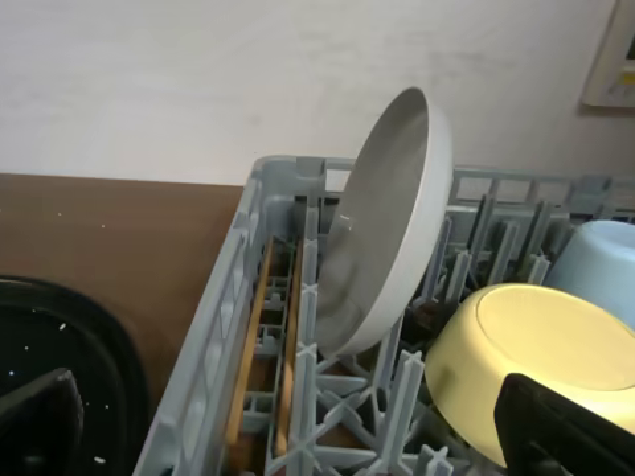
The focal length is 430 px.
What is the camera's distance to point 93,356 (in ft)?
1.039

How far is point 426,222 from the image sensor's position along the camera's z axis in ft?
0.712

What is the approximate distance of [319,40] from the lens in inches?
21.42

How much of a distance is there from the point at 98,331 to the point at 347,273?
20.5cm

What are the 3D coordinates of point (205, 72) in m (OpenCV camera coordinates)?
(-0.149, -0.221, 0.558)

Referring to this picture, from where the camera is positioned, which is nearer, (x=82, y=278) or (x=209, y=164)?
(x=82, y=278)

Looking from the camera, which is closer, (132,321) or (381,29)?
(132,321)

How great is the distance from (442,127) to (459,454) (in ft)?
0.626

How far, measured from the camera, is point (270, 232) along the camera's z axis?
462mm

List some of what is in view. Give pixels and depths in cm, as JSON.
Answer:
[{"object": "grey-green plate", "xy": [385, 225], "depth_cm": 30.9}, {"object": "yellow bowl", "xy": [557, 351], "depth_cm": 22.9}, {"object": "chopsticks", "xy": [250, 340], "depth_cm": 32.5}]

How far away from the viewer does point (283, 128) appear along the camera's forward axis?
598mm

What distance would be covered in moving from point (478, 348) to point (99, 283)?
1.144 feet

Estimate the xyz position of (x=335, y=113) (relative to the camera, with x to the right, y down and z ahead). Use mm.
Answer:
(23, -171, 590)

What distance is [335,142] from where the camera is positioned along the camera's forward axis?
60.9cm

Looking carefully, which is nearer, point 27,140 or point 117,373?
point 117,373

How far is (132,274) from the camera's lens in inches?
16.81

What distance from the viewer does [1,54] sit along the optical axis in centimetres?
54.1

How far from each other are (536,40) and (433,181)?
462mm
